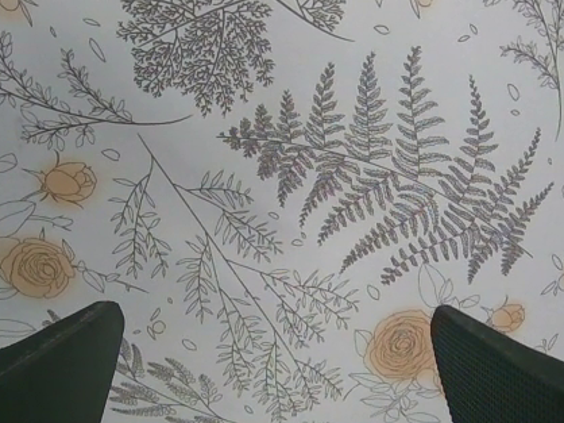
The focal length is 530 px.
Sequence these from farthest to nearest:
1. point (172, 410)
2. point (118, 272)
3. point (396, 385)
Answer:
point (396, 385)
point (172, 410)
point (118, 272)

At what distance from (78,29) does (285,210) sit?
0.349 ft

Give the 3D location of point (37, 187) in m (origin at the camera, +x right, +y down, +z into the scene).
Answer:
(-0.097, -0.010, 0.210)

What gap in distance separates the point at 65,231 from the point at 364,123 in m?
0.13

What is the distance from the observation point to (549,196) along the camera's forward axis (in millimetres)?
255

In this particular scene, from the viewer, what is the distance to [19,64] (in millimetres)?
198

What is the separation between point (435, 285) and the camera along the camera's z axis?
25.6 cm

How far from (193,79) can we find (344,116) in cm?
6.4

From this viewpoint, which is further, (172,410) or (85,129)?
(172,410)

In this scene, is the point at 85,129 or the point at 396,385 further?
the point at 396,385

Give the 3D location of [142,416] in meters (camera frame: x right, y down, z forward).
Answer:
(-0.067, 0.098, 0.244)

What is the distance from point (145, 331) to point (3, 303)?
0.06m

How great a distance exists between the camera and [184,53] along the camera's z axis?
208 mm

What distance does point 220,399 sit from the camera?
0.818 feet

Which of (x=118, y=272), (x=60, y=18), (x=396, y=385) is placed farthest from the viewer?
(x=396, y=385)

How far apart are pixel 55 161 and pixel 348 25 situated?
12.8cm

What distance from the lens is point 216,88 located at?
0.21 m

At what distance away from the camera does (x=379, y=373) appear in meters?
0.26

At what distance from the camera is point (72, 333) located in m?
0.12

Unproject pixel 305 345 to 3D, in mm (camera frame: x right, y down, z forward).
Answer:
(11, 64, 251)

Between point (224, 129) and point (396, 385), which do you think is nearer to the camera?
point (224, 129)

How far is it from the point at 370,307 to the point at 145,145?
0.417ft

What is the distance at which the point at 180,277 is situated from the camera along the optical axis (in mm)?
230
